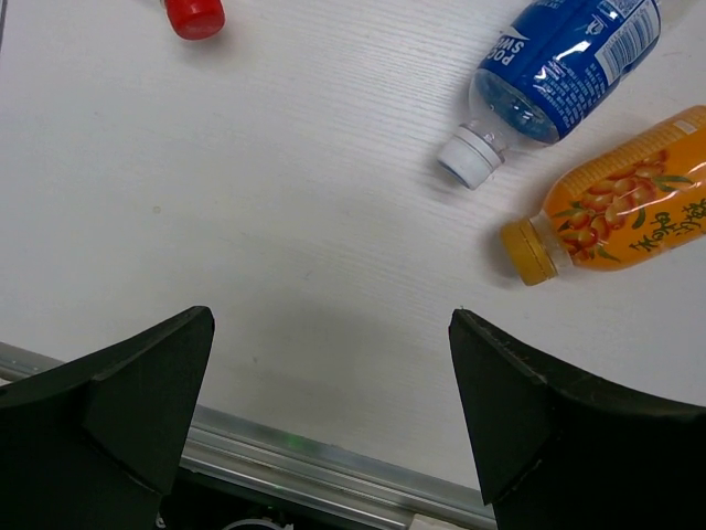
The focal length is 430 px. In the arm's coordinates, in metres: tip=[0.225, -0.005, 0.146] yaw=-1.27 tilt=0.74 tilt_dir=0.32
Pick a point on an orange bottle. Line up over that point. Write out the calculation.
Orange bottle: pixel (631, 204)
Going straight down, the gripper lands at: (343, 265)
Gap right in the picture ~ 0.143 m
Gap up in the picture ~ 0.038 m
Picture right, in the arm's axes = (cos(yaw), sin(yaw)) = (cos(-1.27), sin(-1.27)) = (0.296, -0.955)
Picture up, in the arm's axes = (-sin(yaw), cos(yaw)) = (0.955, 0.296)
Move = gap right * picture right + gap up * picture up = 0.143 * (0.296, -0.955) + 0.038 * (0.955, 0.296) = (0.079, -0.125) m
Goal = tip + move = (0.225, -0.005) + (0.079, -0.125) = (0.304, -0.130) m
Distance to move = sqrt(0.079**2 + (-0.125)**2) = 0.148 m
Lined up before moving (within 0.02 m)? 0.148 >= 0.02, so no
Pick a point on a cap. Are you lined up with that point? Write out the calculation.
Cap: pixel (467, 157)
Going straight down, the gripper lands at: (343, 265)
Gap right in the picture ~ 0.067 m
Gap up in the picture ~ 0.063 m
Picture right, in the arm's axes = (cos(yaw), sin(yaw)) = (cos(-1.27), sin(-1.27)) = (0.296, -0.955)
Picture up, in the arm's axes = (-sin(yaw), cos(yaw)) = (0.955, 0.296)
Move = gap right * picture right + gap up * picture up = 0.067 * (0.296, -0.955) + 0.063 * (0.955, 0.296) = (0.080, -0.045) m
Goal = tip + move = (0.225, -0.005) + (0.080, -0.045) = (0.305, -0.050) m
Distance to move = sqrt(0.080**2 + (-0.045)**2) = 0.092 m
Lined up (within 0.02 m)? 0.092 >= 0.02, so no
